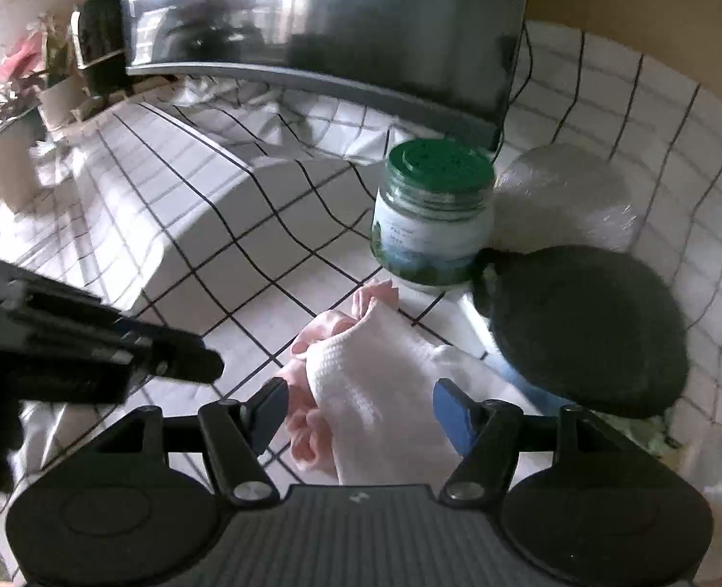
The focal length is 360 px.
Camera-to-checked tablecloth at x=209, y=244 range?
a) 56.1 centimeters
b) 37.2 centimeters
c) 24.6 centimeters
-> c)
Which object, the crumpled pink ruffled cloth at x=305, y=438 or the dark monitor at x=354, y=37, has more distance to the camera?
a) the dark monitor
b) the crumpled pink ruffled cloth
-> a)
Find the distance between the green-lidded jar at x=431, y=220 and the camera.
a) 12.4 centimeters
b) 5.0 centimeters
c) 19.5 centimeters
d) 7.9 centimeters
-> c)
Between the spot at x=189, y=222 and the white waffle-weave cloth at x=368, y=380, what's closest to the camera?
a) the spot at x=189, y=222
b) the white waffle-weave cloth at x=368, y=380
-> b)
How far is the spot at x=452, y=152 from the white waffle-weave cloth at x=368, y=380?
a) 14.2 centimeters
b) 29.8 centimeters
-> a)
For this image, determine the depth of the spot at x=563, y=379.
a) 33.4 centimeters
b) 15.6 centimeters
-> b)
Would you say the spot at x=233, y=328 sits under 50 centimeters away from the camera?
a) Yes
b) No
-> a)
